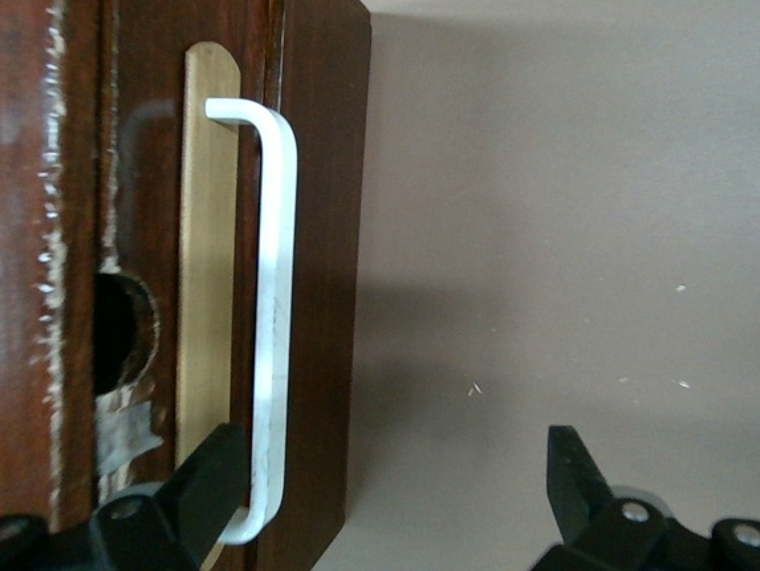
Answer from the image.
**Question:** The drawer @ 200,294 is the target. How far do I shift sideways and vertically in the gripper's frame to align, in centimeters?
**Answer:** You'd move 7.5 centimeters to the left and 4.6 centimeters up.

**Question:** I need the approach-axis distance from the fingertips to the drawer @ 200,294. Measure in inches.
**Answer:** Around 1.2 inches to go.

